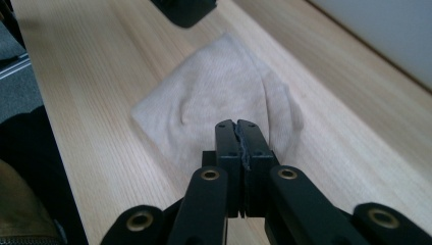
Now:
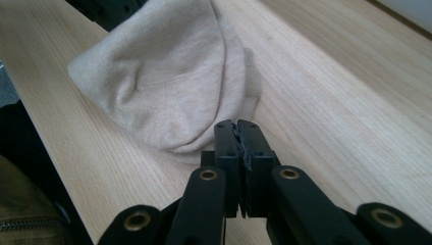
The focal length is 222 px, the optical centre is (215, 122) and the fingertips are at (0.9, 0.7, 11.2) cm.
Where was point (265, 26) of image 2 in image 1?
[300, 82]
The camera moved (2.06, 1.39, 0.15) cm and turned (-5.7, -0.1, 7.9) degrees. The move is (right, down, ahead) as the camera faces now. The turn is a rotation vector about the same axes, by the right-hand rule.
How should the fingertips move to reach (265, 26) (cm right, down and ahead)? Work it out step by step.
Match in image 1: (300, 82)
Lens distortion: small
Corrected for the turn = (300, 82) rotated by (5.7, 0.1, -7.9) degrees = (295, 47)
Shift in x = 295 − 265 = 30 px
Pixels from centre = 295 − 215 = 80 px
Depth = (focal length × move right − pixels from centre × move ahead) / shift = (222 × 2.06 − 80 × 0.15) / 30 = (457.32 − 12) / 30 = 445.32 / 30 = 14.8 cm
Right of the camera = (x − centre x) × depth / focal length = (265 − 215) × 14.8 / 222 = 3.3 cm
Down from the camera = (y − centre y) × depth / focal length = (26 − 122) × 14.8 / 222 = -6.4 cm
From the fingertips = (right, down, depth) − fingertips = (3.3, -6.4, 14.8) − (0.9, 0.7, 11.2) = (2.4, -7.1, 3.6) cm
Between the fingers? no
